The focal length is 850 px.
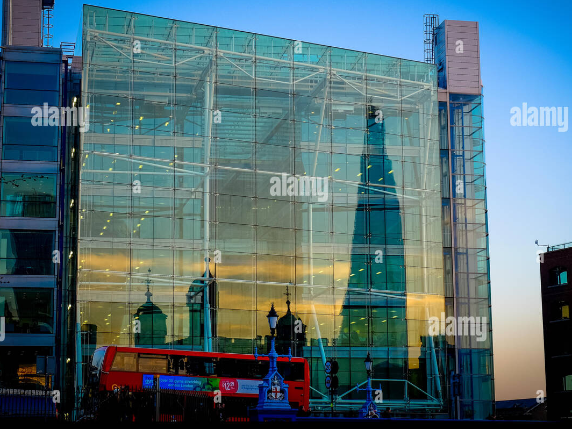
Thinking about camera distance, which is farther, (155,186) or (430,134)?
(430,134)

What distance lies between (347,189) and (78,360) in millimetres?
19329

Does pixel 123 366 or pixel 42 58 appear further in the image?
pixel 42 58

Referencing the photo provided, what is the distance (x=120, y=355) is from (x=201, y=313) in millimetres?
8108

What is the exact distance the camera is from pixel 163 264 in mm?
47178

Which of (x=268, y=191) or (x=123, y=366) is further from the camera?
(x=268, y=191)

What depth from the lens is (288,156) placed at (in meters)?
51.7

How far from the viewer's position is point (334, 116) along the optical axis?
53944mm

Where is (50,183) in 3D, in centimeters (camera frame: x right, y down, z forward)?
(-1397, -186, 5056)

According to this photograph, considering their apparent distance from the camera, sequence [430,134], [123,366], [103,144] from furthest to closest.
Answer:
[430,134] > [103,144] > [123,366]

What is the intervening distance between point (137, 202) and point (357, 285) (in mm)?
14249

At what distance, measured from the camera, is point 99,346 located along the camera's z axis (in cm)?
4445

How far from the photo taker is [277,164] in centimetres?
5132

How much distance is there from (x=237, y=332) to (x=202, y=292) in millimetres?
3054

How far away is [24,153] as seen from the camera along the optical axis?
5048cm

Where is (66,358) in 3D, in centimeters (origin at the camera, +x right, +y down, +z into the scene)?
(-1224, 806, 4765)

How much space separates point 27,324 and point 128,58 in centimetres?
1618

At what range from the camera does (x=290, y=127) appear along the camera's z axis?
52.1m

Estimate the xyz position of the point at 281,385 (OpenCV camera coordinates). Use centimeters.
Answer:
(-14, 618, 3069)

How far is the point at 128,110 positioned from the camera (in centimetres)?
4806

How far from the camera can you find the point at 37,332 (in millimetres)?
48142

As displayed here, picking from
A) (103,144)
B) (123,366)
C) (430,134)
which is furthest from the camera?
(430,134)
